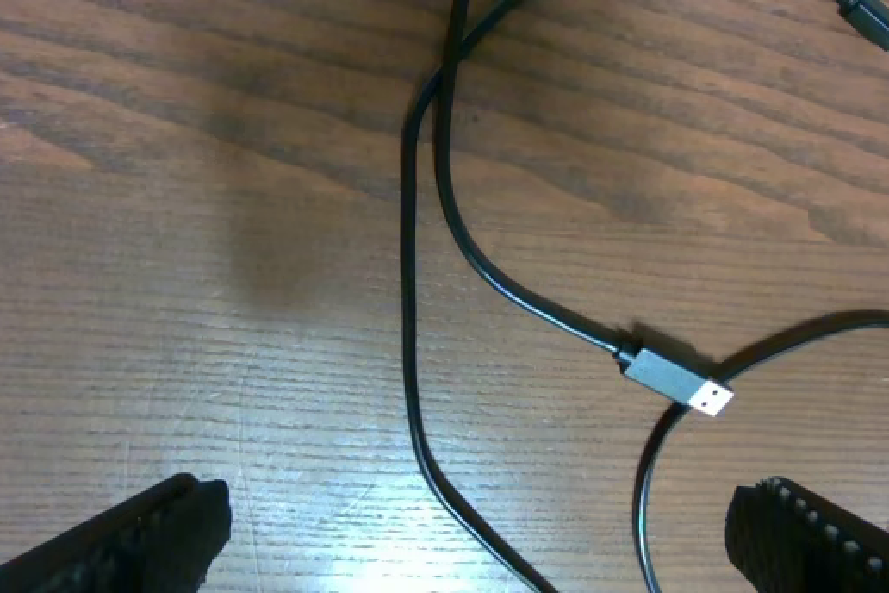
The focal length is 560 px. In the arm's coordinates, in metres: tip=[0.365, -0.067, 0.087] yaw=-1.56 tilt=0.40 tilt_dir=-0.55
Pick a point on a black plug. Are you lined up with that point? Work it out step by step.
Black plug: pixel (881, 26)
Where the gripper would land: (415, 380)
Error right in the image ≈ 0.162 m
Error up in the image ≈ 0.122 m
Image right, in the arm's axes = (cos(yaw), sin(yaw)) = (cos(-1.56), sin(-1.56)) = (0.011, -1.000)
Image up, in the arm's axes = (-sin(yaw), cos(yaw)) = (1.000, 0.011)
Move = error right * image right + error up * image up = 0.162 * (0.011, -1.000) + 0.122 * (1.000, 0.011) = (0.124, -0.161) m
Goal = tip + move = (0.365, -0.067) + (0.124, -0.161) = (0.489, -0.228) m
Distance to move = sqrt(0.124^2 + (-0.161)^2) = 0.203 m
Lined up (within 0.02 m)? 0.203 >= 0.02, so no
